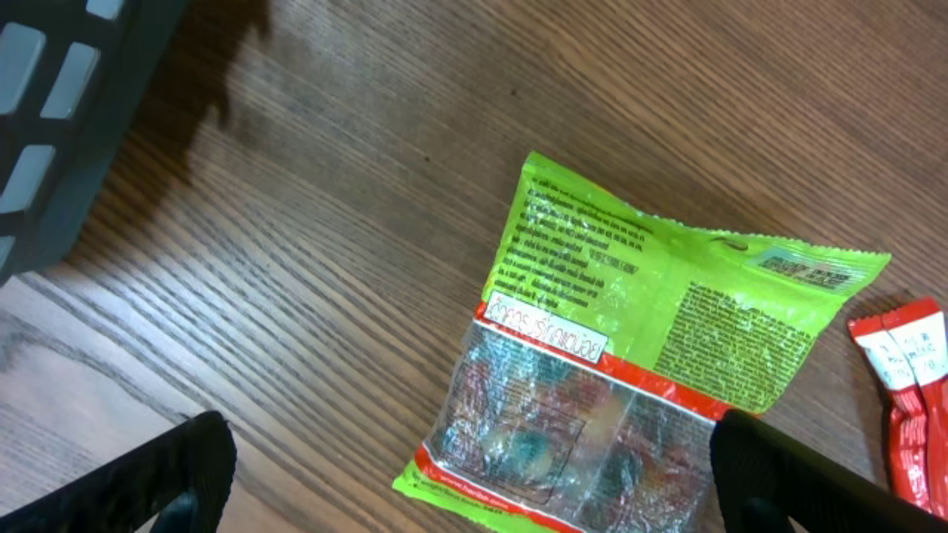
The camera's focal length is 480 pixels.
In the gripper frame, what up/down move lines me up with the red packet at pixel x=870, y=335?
Move the gripper 4.5 cm down.
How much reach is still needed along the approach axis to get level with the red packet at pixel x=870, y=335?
Approx. 10.3 cm.
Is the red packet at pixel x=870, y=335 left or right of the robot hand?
From what I can see, right.
